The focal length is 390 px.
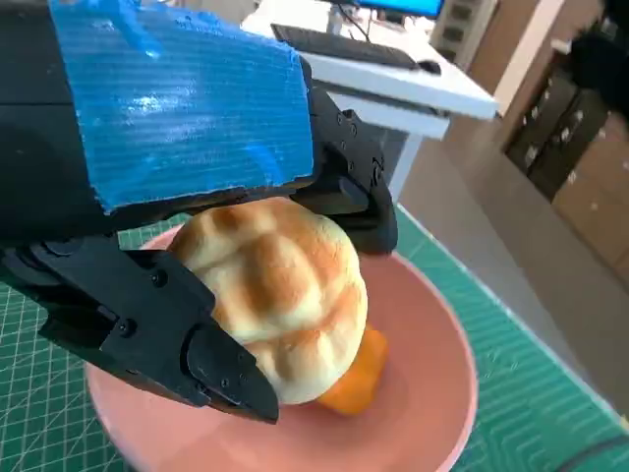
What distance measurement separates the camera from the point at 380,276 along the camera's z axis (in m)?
0.283

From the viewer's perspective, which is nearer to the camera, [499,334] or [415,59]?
[499,334]

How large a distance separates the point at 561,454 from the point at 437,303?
152mm

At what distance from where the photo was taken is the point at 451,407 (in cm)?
19.6

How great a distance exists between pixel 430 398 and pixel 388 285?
85 millimetres

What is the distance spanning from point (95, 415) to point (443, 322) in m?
0.220

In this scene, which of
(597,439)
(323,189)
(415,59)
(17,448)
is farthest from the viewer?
(415,59)

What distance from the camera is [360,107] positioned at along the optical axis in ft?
3.543

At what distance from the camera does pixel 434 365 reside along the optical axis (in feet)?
0.750

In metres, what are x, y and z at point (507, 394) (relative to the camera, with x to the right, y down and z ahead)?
(0.157, 0.126, 0.308)

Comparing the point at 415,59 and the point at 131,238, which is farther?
the point at 415,59

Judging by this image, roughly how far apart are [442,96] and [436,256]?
0.768 m

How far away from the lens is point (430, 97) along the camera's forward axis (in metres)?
1.068

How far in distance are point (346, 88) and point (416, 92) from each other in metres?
0.194

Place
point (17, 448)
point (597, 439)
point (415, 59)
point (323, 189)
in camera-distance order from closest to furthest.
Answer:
point (323, 189), point (17, 448), point (597, 439), point (415, 59)

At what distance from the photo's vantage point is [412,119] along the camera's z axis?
1100 mm

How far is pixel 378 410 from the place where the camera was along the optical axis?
0.235m

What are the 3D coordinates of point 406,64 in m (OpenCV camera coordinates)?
(0.275, -0.515, 1.134)

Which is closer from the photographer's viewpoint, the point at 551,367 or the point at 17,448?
the point at 17,448

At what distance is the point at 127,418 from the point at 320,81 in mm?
1022

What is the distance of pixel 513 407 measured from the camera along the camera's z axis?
299 mm

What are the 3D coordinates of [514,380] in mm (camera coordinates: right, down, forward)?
(170, 120, 323)

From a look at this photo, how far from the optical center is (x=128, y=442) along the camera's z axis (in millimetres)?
135
